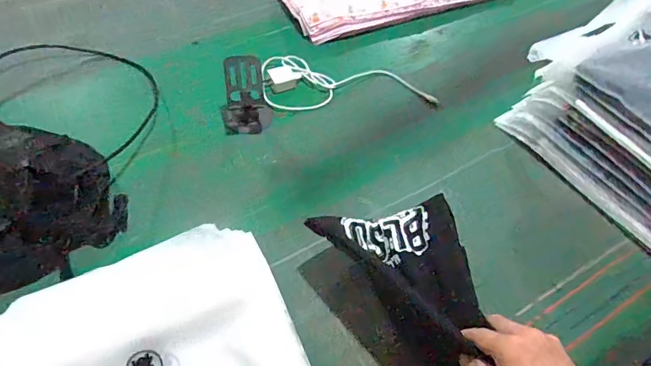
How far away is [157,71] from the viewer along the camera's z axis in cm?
83.1

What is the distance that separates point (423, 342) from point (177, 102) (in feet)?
1.79

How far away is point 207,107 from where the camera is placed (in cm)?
77.8

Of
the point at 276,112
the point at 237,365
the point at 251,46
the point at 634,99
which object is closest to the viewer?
the point at 237,365

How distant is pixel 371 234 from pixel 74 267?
38.7 centimetres

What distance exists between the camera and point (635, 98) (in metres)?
0.59

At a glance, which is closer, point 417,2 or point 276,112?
point 276,112

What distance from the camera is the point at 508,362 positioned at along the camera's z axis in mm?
380

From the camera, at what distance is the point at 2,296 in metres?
0.59

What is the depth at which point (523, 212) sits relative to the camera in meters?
0.67

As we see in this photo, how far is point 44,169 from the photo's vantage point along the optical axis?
62.4 cm

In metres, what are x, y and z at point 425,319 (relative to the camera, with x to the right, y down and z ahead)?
(0.116, 0.159, 0.536)

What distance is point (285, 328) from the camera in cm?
52.0

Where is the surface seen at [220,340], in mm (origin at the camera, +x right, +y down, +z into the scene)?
(-115, 173, 505)

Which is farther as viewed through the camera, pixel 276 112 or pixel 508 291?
pixel 276 112

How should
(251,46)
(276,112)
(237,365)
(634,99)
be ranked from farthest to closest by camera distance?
(251,46) > (276,112) > (634,99) > (237,365)

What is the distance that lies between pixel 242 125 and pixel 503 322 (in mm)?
489

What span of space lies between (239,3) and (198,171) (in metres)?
0.45

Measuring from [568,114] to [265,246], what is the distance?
1.557 ft

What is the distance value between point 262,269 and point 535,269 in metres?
0.36

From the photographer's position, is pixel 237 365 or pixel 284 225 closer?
pixel 237 365

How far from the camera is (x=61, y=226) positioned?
608mm

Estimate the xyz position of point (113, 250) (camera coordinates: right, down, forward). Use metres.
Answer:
(-0.281, 0.090, 0.612)
